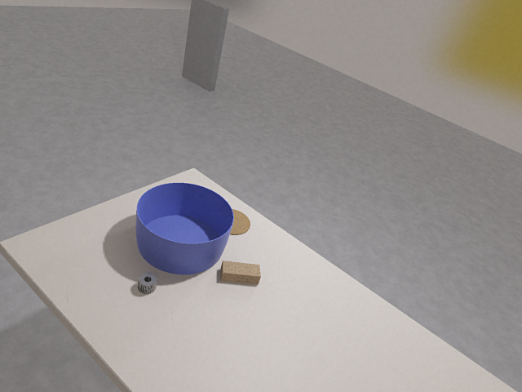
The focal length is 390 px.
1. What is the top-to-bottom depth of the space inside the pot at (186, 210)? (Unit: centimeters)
9.2
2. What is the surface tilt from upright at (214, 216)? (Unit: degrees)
5
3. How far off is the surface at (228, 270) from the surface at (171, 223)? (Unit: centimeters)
20.2
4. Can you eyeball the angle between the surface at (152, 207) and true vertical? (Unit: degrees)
5
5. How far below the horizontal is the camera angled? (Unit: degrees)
34
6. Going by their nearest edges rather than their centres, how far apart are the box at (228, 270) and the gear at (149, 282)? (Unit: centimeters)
13.2
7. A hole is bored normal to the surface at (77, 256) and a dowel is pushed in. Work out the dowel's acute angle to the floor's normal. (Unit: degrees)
0
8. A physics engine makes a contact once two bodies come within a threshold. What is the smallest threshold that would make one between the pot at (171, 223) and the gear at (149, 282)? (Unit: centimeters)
3.1
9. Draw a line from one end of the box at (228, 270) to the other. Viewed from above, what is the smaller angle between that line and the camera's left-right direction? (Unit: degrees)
5
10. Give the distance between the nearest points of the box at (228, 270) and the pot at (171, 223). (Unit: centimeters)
1.2
